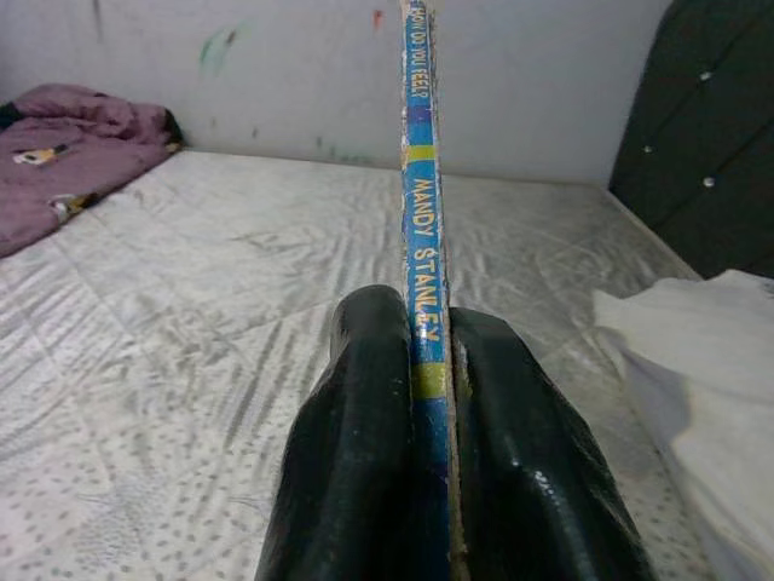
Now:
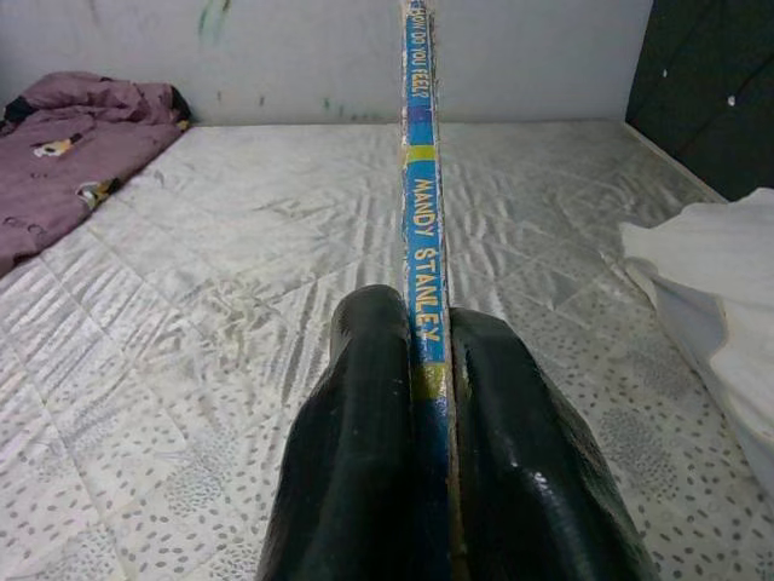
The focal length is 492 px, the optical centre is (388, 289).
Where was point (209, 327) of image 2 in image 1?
[162, 358]
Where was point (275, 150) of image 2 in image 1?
[261, 182]
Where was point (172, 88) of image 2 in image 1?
[166, 111]
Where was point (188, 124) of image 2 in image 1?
[177, 147]
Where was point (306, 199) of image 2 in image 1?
[284, 234]
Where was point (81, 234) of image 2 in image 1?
[46, 246]
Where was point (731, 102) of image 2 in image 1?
[707, 183]
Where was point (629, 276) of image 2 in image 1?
[599, 345]
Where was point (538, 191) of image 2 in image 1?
[518, 250]
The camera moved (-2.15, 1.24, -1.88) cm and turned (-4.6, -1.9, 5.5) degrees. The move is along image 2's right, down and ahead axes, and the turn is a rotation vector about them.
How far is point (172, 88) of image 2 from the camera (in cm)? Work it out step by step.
In image 1: (166, 111)
Lens distortion: small
With the camera's turn undone = (166, 111) rotated by (4.6, 1.9, -5.5) degrees = (161, 90)
Parallax in x = 161 − 172 = -11 px
Pixels from centre = 161 − 388 = -227 px
Depth = (focal length × move right − pixels from centre × move ahead) ÷ parallax = (492 × (-2.15) − (-227) × (-1.88)) ÷ (-11) = (-1057.8 − 426.76) ÷ (-11) = -1484.56 ÷ (-11) = 135.0 cm
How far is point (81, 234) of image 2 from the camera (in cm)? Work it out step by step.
In image 1: (46, 246)
Lens distortion: small
With the camera's turn undone = (46, 246) rotated by (4.6, 1.9, -5.5) degrees = (63, 239)
Parallax in x = 63 − 81 = -18 px
Pixels from centre = 63 − 388 = -325 px
Depth = (focal length × move right − pixels from centre × move ahead) ÷ parallax = (492 × (-2.15) − (-325) × (-1.88)) ÷ (-18) = (-1057.8 − 611) ÷ (-18) = -1668.8 ÷ (-18) = 92.7 cm
